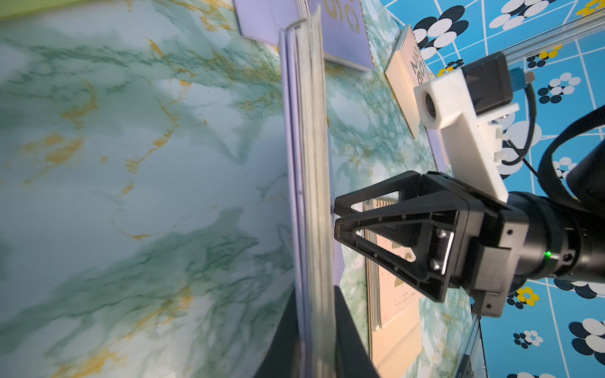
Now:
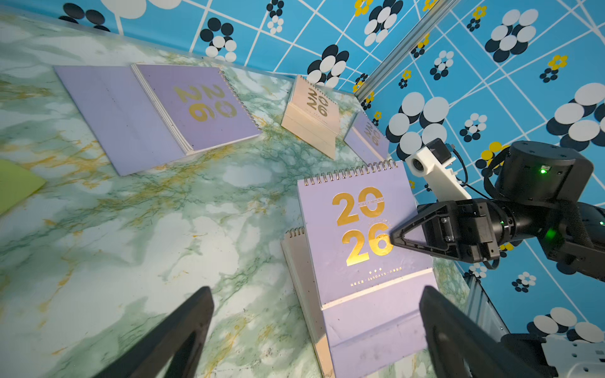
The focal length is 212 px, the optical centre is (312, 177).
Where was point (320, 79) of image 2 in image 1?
[420, 43]
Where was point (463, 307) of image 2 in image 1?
[465, 337]
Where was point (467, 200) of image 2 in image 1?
moved
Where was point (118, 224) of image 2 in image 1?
[228, 98]
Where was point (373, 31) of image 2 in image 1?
[510, 12]
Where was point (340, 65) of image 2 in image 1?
[449, 36]
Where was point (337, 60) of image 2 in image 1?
[451, 28]
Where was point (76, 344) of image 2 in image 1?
[164, 235]
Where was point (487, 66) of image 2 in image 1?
out of view
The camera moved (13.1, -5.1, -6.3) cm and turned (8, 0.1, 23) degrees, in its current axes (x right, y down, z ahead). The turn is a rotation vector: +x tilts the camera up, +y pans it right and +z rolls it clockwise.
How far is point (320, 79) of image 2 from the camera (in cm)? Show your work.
Match in image 1: (420, 43)
Lens distortion: small, but non-square pixels can throw off triangulation
Depth ≈ 70.6 cm
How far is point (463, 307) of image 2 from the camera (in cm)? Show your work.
Match in image 1: (465, 337)
Lens distortion: small, but non-square pixels can throw off triangulation
Depth ≈ 56.4 cm
